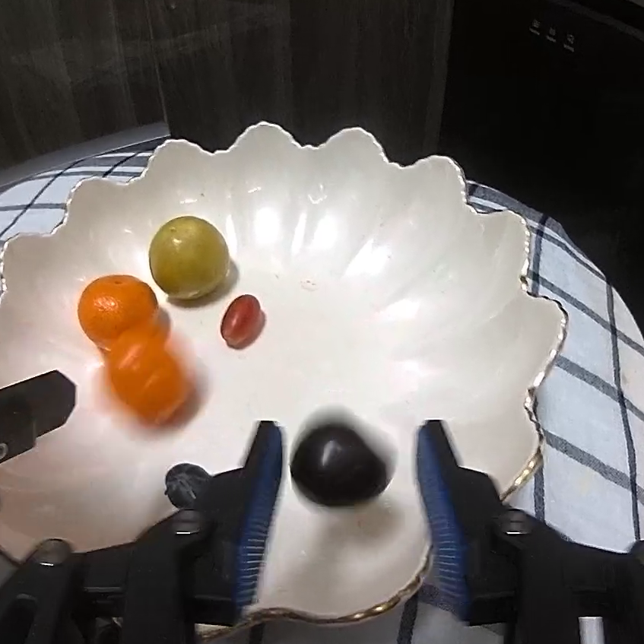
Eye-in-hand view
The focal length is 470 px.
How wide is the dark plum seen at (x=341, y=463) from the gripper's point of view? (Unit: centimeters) 2.4 cm
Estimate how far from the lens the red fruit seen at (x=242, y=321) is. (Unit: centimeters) 24.1 cm
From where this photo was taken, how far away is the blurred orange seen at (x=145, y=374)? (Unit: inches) 7.6 in
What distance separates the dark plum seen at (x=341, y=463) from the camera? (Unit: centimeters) 10.7 cm
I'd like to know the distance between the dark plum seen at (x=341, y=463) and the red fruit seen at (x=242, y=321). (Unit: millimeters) 147 mm
